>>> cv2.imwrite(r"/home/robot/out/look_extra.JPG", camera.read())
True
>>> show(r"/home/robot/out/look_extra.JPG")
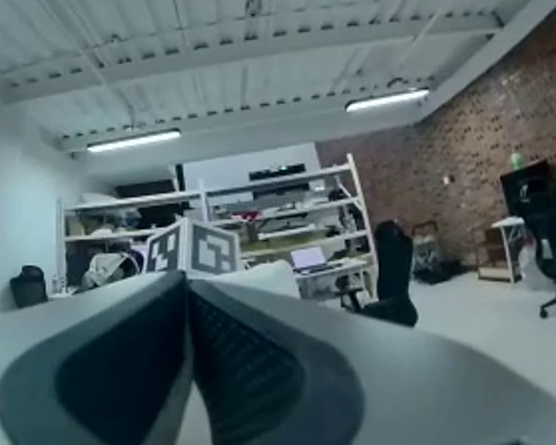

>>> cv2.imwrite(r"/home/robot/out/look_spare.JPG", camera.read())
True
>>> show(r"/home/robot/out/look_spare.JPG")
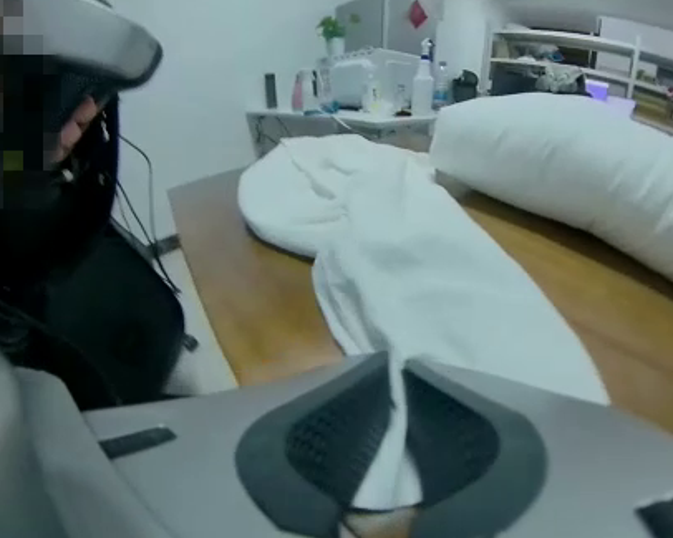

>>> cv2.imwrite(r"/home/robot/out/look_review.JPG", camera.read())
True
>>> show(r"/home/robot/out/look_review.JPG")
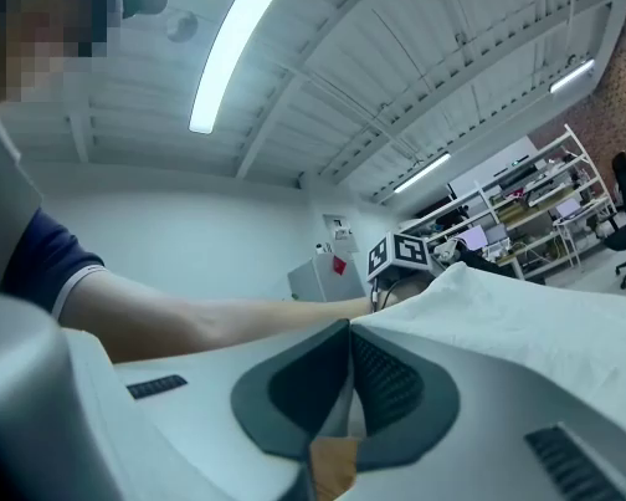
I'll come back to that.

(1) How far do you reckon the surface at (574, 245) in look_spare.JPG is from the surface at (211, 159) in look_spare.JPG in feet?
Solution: 5.8 ft.
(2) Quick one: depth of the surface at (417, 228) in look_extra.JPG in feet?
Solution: 17.7 ft.
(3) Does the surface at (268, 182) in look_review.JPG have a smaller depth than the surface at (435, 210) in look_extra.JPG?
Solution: Yes.
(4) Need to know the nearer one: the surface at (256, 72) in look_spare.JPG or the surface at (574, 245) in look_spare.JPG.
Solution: The surface at (574, 245) in look_spare.JPG.
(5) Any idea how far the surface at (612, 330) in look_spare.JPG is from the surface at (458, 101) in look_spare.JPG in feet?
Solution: 9.2 ft.
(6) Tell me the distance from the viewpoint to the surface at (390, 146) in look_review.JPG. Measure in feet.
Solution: 8.0 ft.
